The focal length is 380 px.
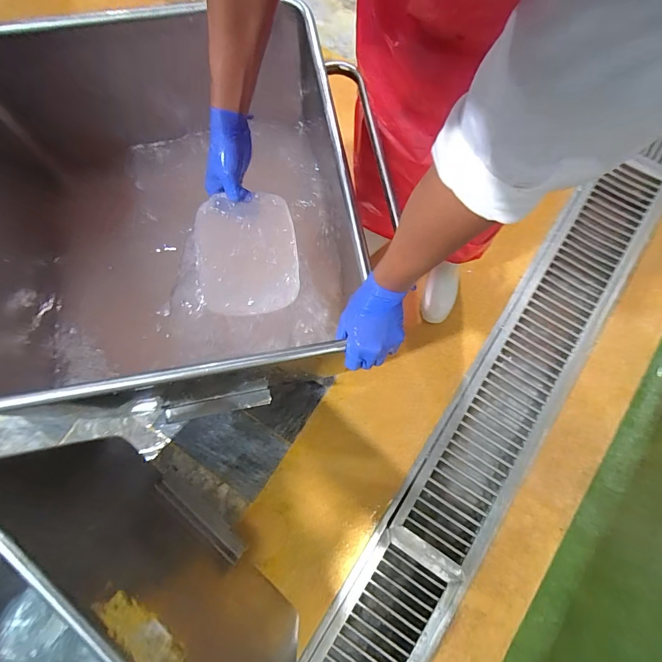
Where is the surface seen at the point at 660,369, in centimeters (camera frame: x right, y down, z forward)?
(104.2, 12.3, 118.7)

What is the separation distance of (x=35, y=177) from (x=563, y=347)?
1.57 metres

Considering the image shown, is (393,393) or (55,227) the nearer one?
(55,227)

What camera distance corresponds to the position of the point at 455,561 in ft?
3.73

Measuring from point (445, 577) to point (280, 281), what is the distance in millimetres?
1079

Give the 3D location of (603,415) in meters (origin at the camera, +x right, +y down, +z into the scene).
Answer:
(0.866, 0.269, 1.194)

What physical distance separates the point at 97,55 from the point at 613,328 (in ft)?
5.47

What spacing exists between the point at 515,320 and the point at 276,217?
0.99m

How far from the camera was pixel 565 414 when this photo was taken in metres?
1.21

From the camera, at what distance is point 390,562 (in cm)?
119.5

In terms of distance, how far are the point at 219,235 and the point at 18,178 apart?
600 mm

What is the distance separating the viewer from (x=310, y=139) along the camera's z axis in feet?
3.15

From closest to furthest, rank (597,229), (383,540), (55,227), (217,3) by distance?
1. (217,3)
2. (55,227)
3. (383,540)
4. (597,229)

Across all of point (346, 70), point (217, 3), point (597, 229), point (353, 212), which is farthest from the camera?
point (597, 229)

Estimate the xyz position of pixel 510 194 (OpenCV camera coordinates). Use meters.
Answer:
(0.137, -0.104, 0.288)

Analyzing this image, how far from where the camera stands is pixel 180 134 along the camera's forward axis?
91.5cm

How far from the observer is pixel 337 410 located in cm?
119.6

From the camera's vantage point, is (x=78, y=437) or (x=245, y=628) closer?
(x=245, y=628)

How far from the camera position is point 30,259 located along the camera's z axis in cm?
81.0

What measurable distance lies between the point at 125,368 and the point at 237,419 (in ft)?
1.34

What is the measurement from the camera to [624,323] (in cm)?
127.4

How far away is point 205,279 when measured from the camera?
0.53m
